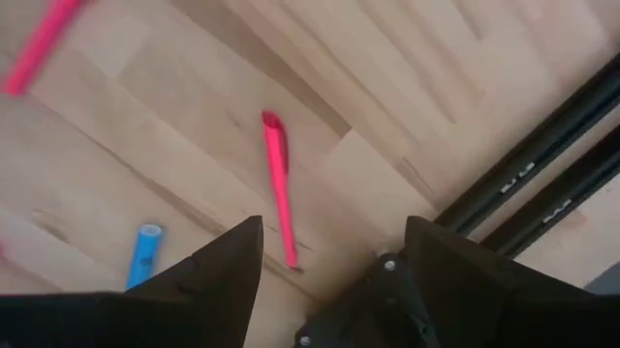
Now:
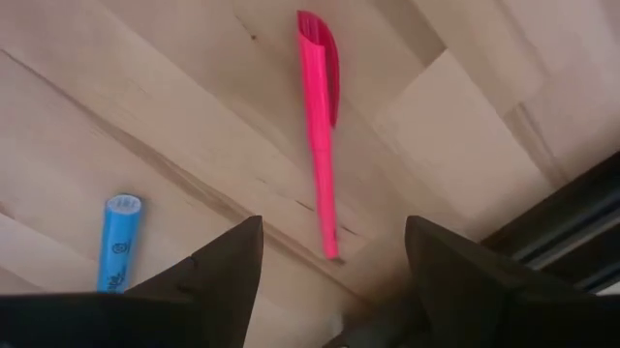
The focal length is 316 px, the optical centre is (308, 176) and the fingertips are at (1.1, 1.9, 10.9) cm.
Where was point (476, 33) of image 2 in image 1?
[367, 118]
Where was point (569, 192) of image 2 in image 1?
[447, 214]
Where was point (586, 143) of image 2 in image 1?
[450, 182]
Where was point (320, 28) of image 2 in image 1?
[275, 119]
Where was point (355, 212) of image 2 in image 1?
[307, 232]
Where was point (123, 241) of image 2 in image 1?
[147, 256]
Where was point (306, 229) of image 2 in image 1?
[274, 246]
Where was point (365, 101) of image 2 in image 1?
[306, 159]
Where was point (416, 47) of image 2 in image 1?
[333, 127]
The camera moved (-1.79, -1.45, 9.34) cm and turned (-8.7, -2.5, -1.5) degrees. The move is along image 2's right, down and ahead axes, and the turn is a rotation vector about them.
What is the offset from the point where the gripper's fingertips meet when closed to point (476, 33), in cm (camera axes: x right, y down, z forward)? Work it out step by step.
Match in image 1: (367, 118)
Lens distortion: small
With the camera's turn undone = (367, 118) rotated by (8.7, 2.5, 1.5) degrees = (386, 68)
Shift in x = 386 - 476 = -90 px
Pixels from centre = 386 - 308 = 78 px
Depth = (focal length × move right - pixels from centre × move ahead) / shift = (316 × (-1.79) - 78 × 9.34) / (-90) = (-565.64 - 728.52) / (-90) = -1294.16 / (-90) = 14.4 cm
Right of the camera = (x - centre x) × depth / focal length = (476 - 308) × 14.4 / 316 = 7.7 cm
Down from the camera = (y - centre y) × depth / focal length = (33 - 176) × 14.4 / 316 = -6.5 cm
Offset = (right, down, depth) - fingertips = (7.7, -6.5, 14.4) - (1.1, 1.9, 10.9) = (6.6, -8.4, 3.5) cm
Between the fingers? no
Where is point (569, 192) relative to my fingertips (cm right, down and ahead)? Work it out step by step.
Match in image 1: (447, 214)
Lens distortion: small
With the camera's turn undone = (447, 214) rotated by (8.7, 2.5, 1.5) degrees = (462, 170)
Shift in x = 462 - 569 = -107 px
Pixels from centre = 462 - 308 = 154 px
Depth = (focal length × move right - pixels from centre × move ahead) / shift = (316 × (-1.79) - 154 × 9.34) / (-107) = (-565.64 - 1438.36) / (-107) = -2004 / (-107) = 18.7 cm
Right of the camera ≈ 15.6 cm
Down from the camera ≈ 1.0 cm
Offset = (right, down, depth) - fingertips = (15.6, 1.0, 18.7) - (1.1, 1.9, 10.9) = (14.5, -0.9, 7.8) cm
Between the fingers? no
